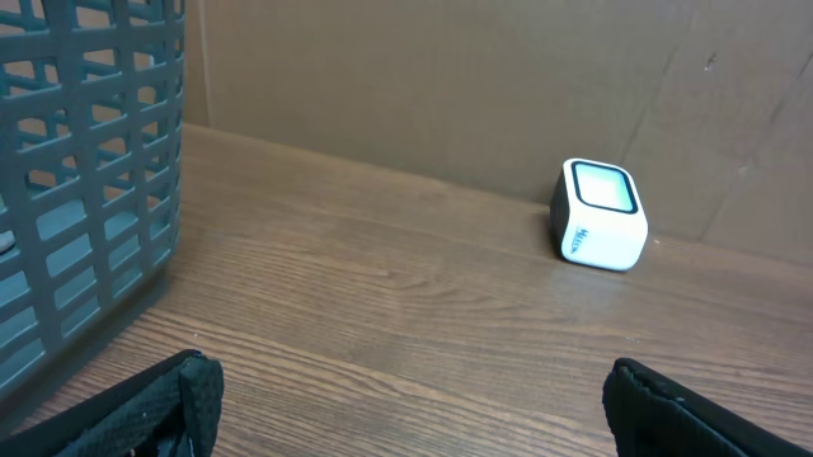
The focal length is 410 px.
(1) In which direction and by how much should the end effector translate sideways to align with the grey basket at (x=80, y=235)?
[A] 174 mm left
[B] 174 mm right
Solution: [A]
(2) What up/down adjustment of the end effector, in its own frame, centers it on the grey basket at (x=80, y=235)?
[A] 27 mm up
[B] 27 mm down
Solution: [B]
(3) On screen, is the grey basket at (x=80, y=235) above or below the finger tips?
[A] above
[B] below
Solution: [A]
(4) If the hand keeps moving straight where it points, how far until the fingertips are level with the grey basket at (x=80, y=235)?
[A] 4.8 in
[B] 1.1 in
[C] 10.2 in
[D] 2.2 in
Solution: [A]
